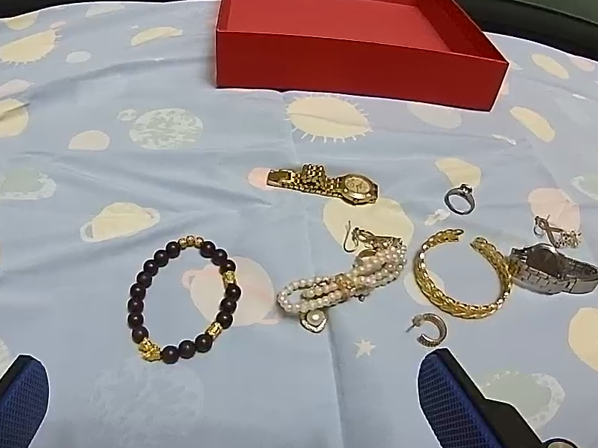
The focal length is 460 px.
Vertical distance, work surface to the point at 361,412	0 inches.
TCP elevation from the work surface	3 inches.
